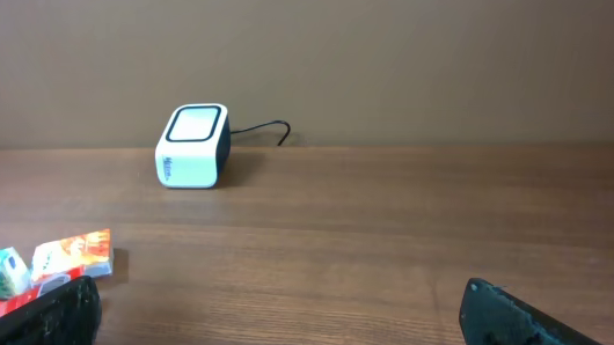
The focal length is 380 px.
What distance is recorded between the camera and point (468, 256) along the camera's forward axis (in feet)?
1.252

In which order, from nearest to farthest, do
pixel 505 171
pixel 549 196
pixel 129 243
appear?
1. pixel 129 243
2. pixel 549 196
3. pixel 505 171

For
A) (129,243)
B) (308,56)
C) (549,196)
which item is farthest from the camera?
(308,56)

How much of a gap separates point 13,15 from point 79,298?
73.7cm

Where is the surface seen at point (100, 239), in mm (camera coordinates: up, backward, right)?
(-70, -382, -217)

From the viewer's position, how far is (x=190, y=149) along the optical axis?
1.650 feet

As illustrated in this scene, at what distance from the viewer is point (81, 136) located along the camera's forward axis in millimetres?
688

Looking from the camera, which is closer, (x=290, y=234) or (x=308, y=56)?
(x=290, y=234)

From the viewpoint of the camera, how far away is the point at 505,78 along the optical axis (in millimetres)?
575

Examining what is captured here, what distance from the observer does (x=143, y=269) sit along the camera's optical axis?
0.379 m

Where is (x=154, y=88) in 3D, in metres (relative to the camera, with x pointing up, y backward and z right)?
(0.146, -0.630, -0.265)

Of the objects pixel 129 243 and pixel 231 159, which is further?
pixel 231 159

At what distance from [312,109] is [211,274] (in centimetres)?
34.4

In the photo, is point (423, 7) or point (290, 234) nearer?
point (290, 234)

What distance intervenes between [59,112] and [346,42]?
542 millimetres

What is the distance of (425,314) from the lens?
1.055 ft

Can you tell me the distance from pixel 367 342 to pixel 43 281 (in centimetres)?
29.3

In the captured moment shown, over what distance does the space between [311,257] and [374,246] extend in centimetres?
6.8

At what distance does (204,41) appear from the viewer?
1.923 ft

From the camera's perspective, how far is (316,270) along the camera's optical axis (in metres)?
0.371

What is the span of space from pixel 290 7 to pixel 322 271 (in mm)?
391

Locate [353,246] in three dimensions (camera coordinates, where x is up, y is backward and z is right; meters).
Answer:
(-0.077, -0.401, 0.048)

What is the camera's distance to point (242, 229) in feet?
1.427
